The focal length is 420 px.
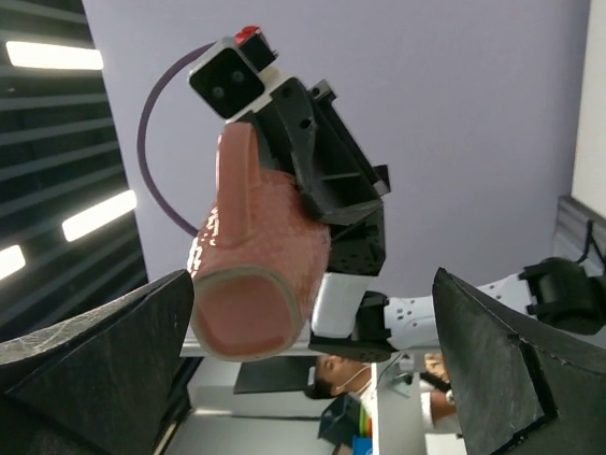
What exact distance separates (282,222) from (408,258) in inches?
28.08

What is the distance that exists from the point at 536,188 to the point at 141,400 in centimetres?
81.6

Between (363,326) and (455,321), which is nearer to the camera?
(455,321)

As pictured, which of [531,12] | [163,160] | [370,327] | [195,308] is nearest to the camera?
[195,308]

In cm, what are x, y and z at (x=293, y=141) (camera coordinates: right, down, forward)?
(-0.5, -4.9, 24.1)

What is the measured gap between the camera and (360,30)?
28.51 inches

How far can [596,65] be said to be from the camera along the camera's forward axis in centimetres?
61.3

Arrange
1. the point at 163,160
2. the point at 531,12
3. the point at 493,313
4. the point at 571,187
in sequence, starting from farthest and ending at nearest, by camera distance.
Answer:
the point at 163,160
the point at 571,187
the point at 531,12
the point at 493,313

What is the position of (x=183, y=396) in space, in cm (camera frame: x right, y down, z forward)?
(-99.9, 141.0, 357.7)

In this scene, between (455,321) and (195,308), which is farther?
(195,308)

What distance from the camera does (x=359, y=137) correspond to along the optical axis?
31.04 inches

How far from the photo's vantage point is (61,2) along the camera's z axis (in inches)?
101.95

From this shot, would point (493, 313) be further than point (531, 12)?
No

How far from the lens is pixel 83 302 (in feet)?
9.437

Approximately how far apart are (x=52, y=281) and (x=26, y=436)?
9.731ft

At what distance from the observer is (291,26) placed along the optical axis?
740 millimetres

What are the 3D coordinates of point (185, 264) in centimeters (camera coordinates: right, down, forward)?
(-25.7, 8.0, 94.0)

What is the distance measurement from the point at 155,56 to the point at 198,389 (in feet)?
10.688

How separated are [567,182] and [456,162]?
8.18 inches

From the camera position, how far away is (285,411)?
134.43 inches

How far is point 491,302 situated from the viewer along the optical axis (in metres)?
0.107

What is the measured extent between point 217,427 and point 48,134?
2.468 metres

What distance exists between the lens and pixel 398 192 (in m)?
0.811
